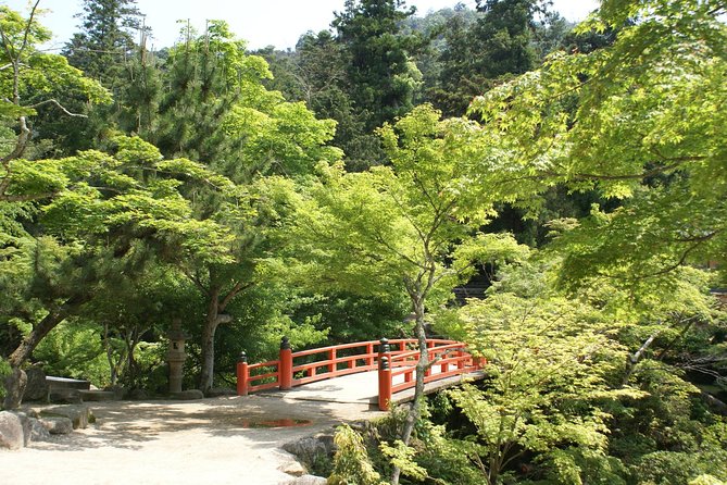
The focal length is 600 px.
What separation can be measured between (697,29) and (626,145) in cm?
165

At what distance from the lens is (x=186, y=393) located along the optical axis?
13.3 m

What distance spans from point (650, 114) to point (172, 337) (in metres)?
11.0

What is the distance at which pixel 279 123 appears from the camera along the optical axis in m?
19.0

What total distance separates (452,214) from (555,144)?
361cm

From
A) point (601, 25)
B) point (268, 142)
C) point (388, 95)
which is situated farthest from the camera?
point (388, 95)

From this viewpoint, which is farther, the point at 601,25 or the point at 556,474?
the point at 556,474

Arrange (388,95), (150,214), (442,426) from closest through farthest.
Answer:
1. (150,214)
2. (442,426)
3. (388,95)

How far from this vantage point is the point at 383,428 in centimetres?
1058

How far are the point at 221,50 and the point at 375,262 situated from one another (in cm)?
1137

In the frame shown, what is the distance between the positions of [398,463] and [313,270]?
173 inches

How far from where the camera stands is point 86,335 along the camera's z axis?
640 inches

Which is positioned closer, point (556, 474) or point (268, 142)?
point (556, 474)

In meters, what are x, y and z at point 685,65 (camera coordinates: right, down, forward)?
(2.50, -1.37, 4.66)

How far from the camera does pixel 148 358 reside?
17.2 m

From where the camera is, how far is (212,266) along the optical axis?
1290 centimetres

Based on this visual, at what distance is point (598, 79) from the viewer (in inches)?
195

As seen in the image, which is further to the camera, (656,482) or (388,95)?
(388,95)

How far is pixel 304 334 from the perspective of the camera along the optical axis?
49.5 feet

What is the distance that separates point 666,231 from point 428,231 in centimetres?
484

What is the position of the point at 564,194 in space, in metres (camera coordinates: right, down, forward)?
(8.22, -1.98, 24.56)

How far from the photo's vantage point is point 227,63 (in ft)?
61.7

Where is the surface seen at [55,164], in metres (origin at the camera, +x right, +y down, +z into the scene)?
(-4.04, -1.02, 7.89)
